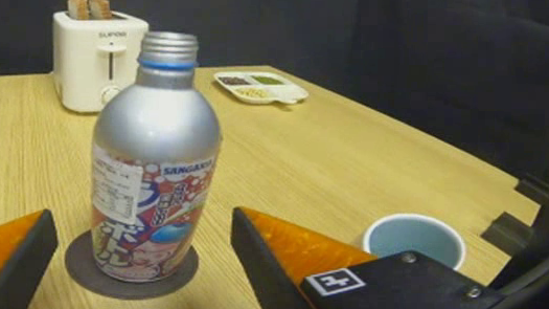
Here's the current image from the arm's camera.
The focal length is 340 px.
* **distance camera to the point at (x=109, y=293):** 18.7 centimetres.
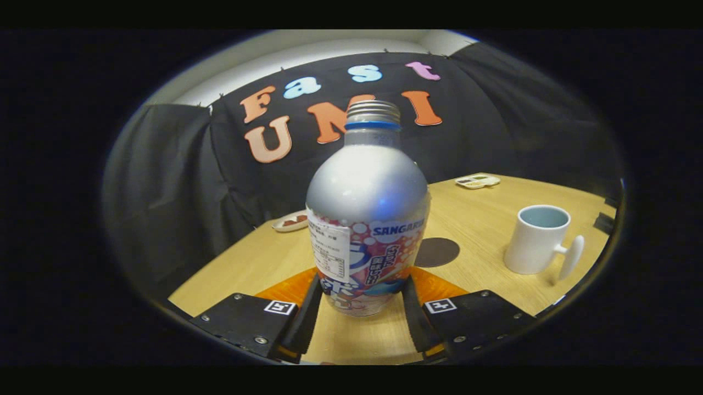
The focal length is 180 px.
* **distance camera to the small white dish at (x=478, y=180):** 49.9 centimetres.
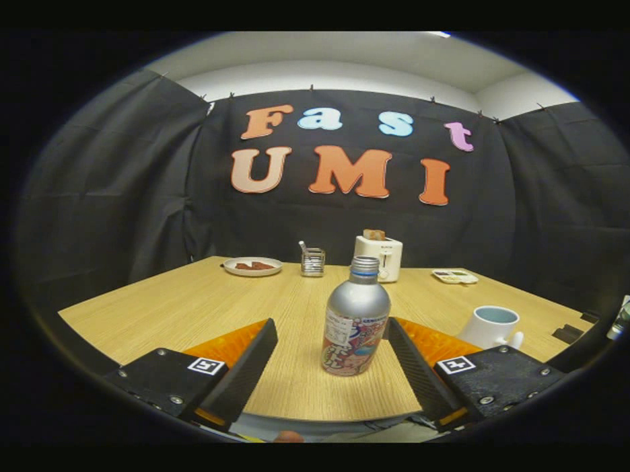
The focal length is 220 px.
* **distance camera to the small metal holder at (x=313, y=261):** 67.7 centimetres.
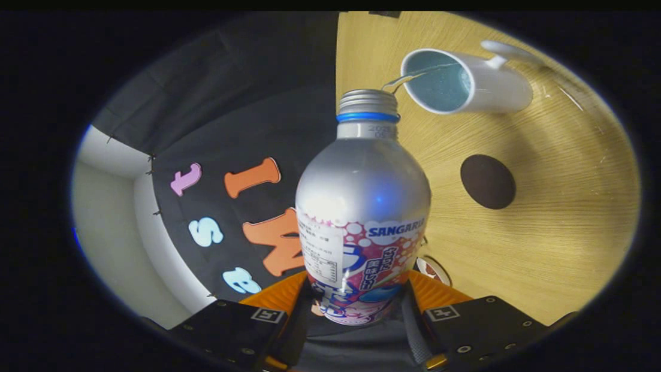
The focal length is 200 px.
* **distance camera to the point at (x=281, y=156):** 80.8 centimetres.
